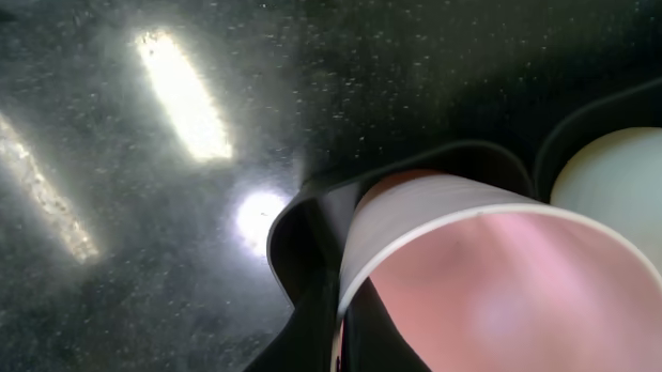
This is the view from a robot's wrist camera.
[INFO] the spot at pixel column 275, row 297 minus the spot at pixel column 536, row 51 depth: 1.4 inches.
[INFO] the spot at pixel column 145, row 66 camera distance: 5.4 inches.
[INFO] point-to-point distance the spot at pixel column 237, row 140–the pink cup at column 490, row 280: 4.5 inches.
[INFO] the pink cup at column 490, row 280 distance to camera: 5.1 inches.
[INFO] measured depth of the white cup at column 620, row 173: 4.8 inches.
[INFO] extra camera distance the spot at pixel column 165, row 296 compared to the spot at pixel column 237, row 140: 1.0 inches.
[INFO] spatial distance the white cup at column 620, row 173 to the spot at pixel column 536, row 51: 2.2 inches.
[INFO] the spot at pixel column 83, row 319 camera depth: 7.0 inches.
